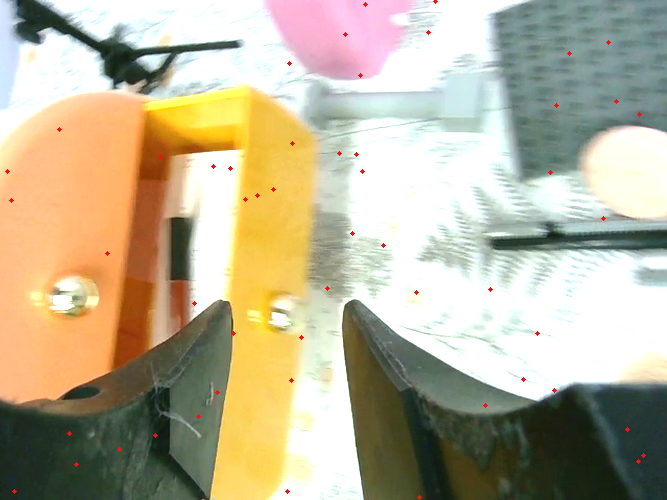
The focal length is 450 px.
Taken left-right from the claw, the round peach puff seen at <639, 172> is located 7.8 inches right.
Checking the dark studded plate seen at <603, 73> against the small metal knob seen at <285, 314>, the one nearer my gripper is the small metal knob.
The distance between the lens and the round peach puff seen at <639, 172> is 9.9 inches.
